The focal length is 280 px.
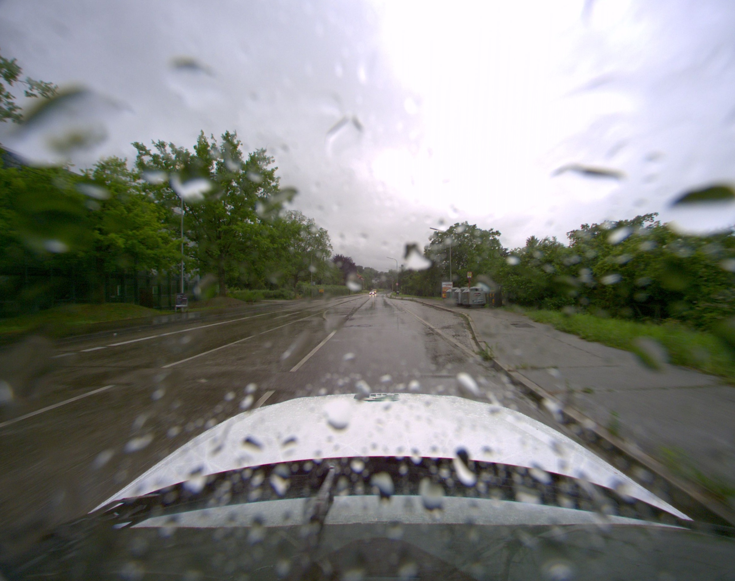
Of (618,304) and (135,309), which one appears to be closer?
(618,304)

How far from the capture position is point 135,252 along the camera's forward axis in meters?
14.0

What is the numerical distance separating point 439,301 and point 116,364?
29.2 meters

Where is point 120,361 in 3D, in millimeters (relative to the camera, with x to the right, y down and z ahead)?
(-5587, 1588, 6100)

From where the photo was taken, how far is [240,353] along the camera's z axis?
265 inches

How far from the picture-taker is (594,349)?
6105 mm

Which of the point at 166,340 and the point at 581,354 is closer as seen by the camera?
the point at 581,354

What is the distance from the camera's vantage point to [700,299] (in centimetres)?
971

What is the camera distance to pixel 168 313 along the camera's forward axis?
55.5 feet

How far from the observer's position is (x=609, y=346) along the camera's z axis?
6.33 metres

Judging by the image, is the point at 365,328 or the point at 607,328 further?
the point at 365,328

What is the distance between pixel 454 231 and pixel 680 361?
1628 inches

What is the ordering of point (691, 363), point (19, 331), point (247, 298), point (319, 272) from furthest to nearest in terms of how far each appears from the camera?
point (319, 272)
point (247, 298)
point (19, 331)
point (691, 363)

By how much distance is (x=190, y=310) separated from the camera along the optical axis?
20.3 metres

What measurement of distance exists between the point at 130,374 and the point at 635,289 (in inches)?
736

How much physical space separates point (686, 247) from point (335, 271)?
62185 millimetres

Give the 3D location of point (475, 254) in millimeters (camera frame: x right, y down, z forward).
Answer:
(13327, -4400, 35697)

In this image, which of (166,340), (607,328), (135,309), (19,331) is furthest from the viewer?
(135,309)

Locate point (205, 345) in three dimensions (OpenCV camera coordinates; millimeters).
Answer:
(-4796, 1615, 7890)

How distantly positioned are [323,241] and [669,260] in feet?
218

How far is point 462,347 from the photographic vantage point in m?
7.34

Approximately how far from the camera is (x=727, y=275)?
9.78 m

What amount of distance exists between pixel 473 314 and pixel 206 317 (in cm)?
1499
